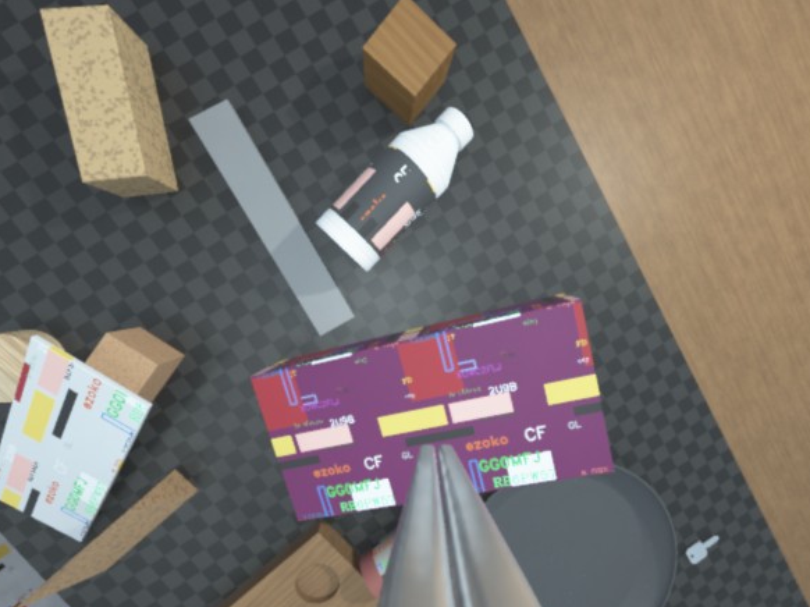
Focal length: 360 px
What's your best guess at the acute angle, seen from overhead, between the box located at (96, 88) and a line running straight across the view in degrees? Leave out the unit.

82

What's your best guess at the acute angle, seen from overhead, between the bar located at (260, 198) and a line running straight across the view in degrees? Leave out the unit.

61

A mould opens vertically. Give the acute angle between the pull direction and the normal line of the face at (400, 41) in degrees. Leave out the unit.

0

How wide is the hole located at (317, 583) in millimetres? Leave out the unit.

39

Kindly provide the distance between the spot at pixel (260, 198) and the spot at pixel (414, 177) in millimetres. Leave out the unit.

131

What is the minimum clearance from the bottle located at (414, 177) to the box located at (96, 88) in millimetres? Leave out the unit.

118

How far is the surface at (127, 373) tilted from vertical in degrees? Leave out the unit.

90

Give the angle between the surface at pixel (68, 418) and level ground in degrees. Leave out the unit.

20

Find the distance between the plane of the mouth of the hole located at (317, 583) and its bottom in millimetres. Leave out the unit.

7

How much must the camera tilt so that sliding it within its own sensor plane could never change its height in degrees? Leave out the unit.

5

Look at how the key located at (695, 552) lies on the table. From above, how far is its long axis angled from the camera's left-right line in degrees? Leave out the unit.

33

